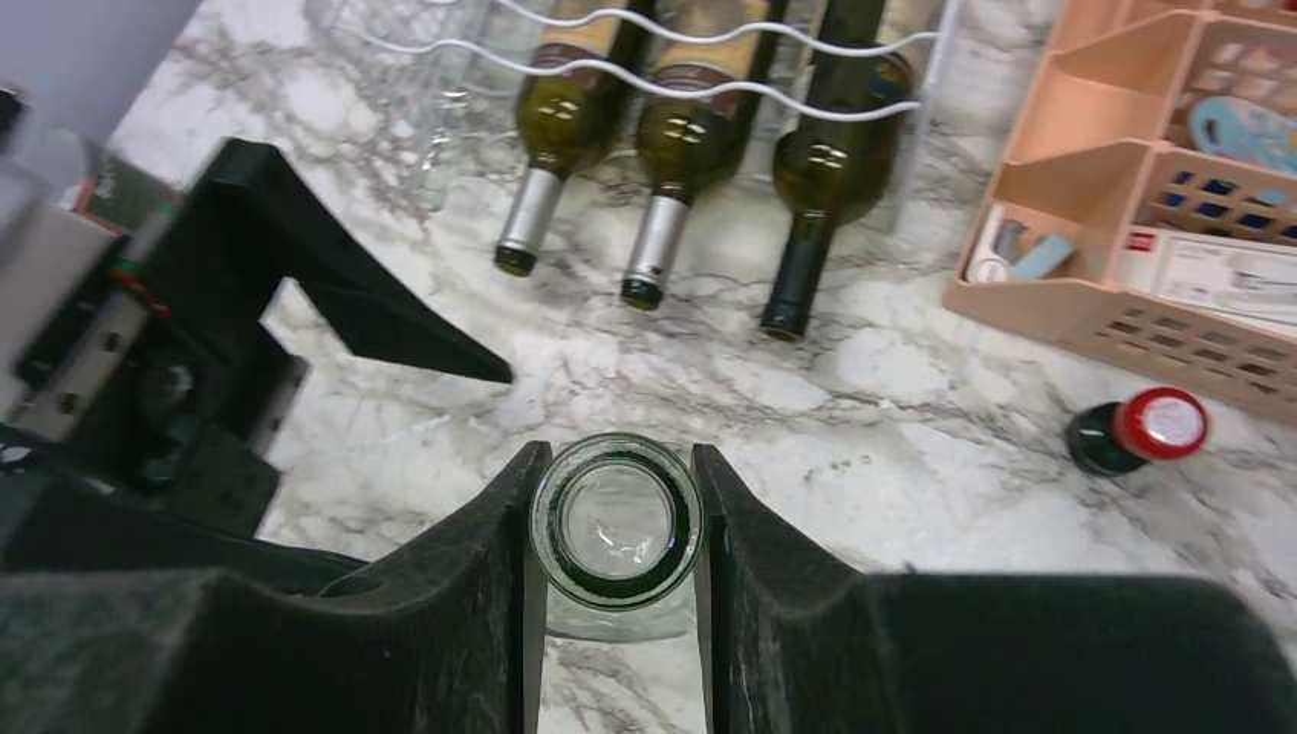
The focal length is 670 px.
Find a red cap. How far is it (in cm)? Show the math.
Location: (1160, 424)
Edge pixels: (1161, 387), (1161, 461)
Size in pixels = 461 - 387 = 74 px
Actual size ~ 3.5 cm
Depth = focal length * actual size / size in pixels = 670 * 3.5 / 74 = 31.7 cm
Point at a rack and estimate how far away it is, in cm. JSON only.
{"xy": [439, 52], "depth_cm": 55.8}
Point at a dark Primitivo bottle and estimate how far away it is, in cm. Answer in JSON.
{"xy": [835, 156], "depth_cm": 38.3}
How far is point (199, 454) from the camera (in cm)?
21.4
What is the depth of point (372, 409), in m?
0.49
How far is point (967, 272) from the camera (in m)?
0.39
